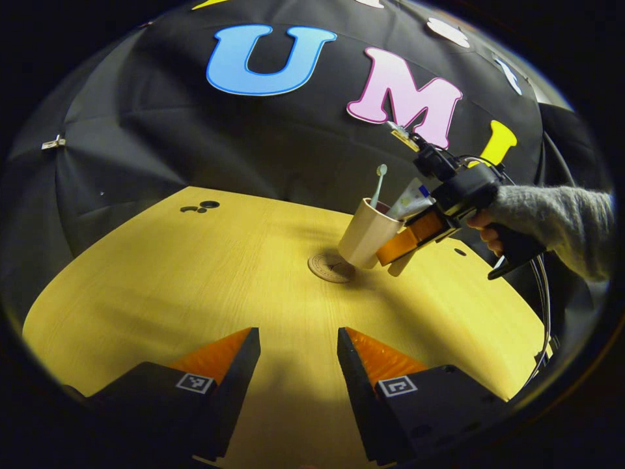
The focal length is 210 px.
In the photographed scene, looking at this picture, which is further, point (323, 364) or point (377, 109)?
point (377, 109)

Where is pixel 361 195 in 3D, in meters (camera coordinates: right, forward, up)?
(0.158, 0.646, 0.143)

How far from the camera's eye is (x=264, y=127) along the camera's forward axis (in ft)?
1.568

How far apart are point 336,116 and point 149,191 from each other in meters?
0.618

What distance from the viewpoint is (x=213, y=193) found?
584mm

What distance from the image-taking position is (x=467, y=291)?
39.2cm

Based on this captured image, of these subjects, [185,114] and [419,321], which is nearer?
[419,321]

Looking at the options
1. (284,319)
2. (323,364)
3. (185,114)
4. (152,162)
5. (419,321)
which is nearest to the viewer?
(323,364)

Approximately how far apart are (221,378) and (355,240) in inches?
10.59

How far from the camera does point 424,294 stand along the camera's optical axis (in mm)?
352

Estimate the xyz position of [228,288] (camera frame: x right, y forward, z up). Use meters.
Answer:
(-0.115, 0.260, -0.084)

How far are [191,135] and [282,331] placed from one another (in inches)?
23.51

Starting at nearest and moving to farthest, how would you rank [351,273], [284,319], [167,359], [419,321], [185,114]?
[167,359], [284,319], [419,321], [351,273], [185,114]

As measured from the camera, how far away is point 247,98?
40.6 centimetres

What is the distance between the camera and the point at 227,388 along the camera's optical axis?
0.216 feet

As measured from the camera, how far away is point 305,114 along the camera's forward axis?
459 mm

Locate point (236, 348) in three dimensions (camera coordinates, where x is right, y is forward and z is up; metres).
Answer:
(-0.048, 0.108, -0.082)

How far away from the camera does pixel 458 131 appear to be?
1.571 feet

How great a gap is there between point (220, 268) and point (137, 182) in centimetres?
50.9

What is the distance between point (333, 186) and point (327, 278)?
0.384 m

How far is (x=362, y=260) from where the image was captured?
0.313m

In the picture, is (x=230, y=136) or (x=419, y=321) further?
(x=230, y=136)

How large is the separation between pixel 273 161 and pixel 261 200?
141 millimetres
